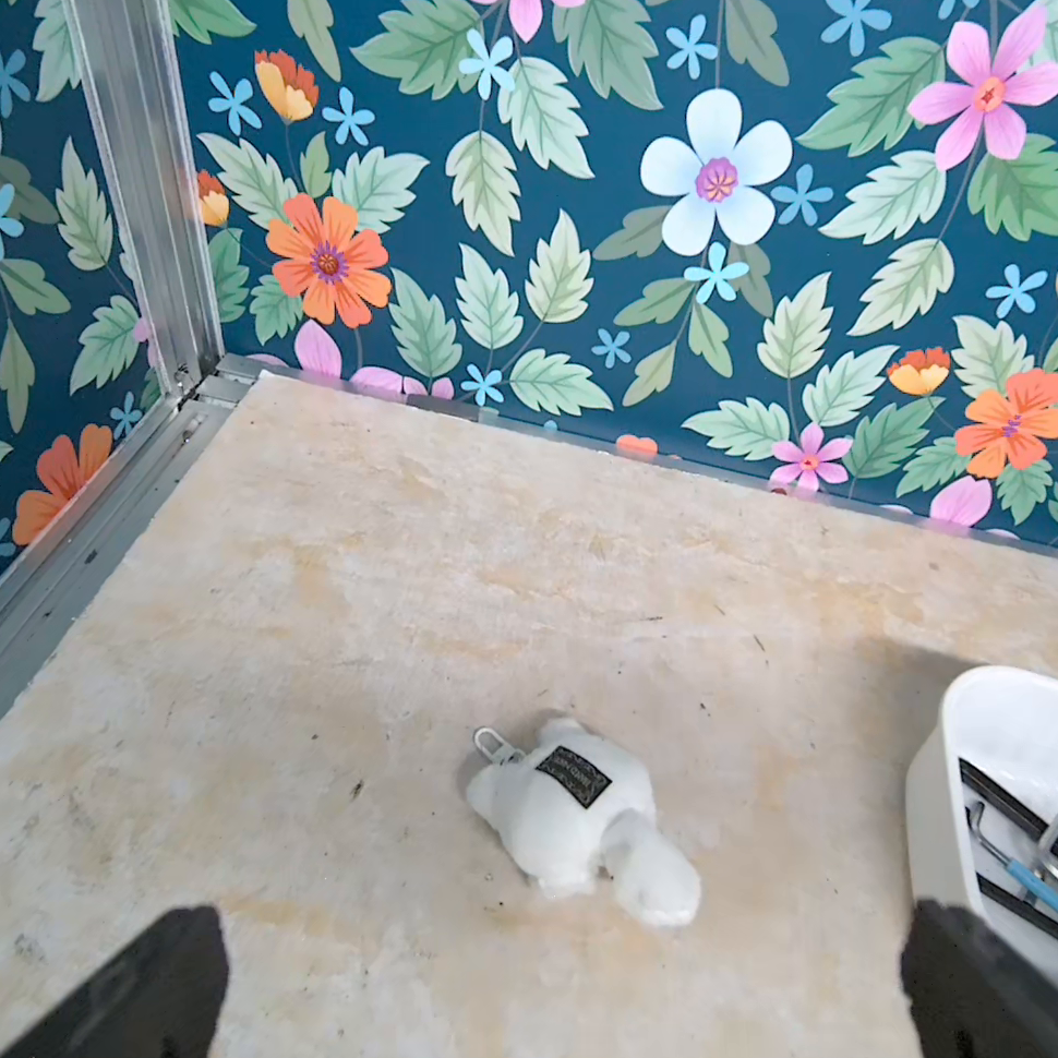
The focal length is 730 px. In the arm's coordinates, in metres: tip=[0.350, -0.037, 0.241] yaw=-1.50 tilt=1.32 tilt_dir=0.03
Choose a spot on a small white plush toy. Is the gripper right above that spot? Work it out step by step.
Small white plush toy: pixel (585, 824)
Where the gripper would land: below the picture
Gap right in the picture ≈ 0.032 m
Gap up in the picture ≈ 0.110 m
Picture right, in the arm's axes = (cos(yaw), sin(yaw)) = (cos(-1.50), sin(-1.50)) = (0.071, -0.997)
Picture up, in the arm's axes = (-sin(yaw), cos(yaw)) = (0.997, 0.071)
Move = gap right × picture right + gap up × picture up = 0.032 × (0.071, -0.997) + 0.110 × (0.997, 0.071) = (0.112, -0.024) m
New position = tip + move = (0.350, -0.037) + (0.112, -0.024) = (0.462, -0.061) m
Distance to move = √(0.112² + (-0.024)²) = 0.115 m
Lined up (within 0.02 m)? 0.115 ≥ 0.02, so no
